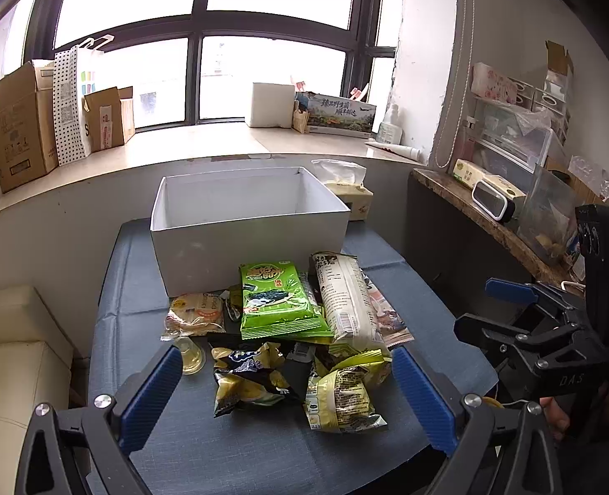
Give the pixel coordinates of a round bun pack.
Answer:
[197, 313]

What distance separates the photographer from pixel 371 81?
1.00 m

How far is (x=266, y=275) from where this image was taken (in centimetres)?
32.5

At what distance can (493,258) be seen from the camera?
1.02 metres

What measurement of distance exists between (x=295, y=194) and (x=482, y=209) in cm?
51.8

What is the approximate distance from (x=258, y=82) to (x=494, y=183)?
32.65 inches

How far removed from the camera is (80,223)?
44.2 cm

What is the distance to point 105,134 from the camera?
0.59m

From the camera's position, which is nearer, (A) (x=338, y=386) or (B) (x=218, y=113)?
(A) (x=338, y=386)

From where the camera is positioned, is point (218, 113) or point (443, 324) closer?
point (443, 324)

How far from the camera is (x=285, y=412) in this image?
0.24 metres

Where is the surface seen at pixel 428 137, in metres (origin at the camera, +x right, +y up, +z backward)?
(0.431, 0.390, -0.753)

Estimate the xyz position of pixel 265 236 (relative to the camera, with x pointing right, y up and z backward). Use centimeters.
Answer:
(-5.3, 1.5, -35.0)

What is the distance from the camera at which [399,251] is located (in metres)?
0.99

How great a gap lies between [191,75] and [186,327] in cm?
99.1

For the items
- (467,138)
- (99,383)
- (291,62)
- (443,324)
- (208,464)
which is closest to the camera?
(208,464)

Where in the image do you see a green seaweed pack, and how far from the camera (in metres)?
(277, 300), 0.275 metres

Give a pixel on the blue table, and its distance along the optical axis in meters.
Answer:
[252,461], 0.184 meters

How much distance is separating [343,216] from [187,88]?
90.9 cm

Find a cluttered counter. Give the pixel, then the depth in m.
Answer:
(468, 202), 0.597 m

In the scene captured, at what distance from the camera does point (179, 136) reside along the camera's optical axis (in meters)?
0.71

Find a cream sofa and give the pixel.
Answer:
(4,358)

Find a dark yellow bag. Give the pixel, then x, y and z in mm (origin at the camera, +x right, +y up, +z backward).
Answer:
(248, 376), at (-56, -128, -227)
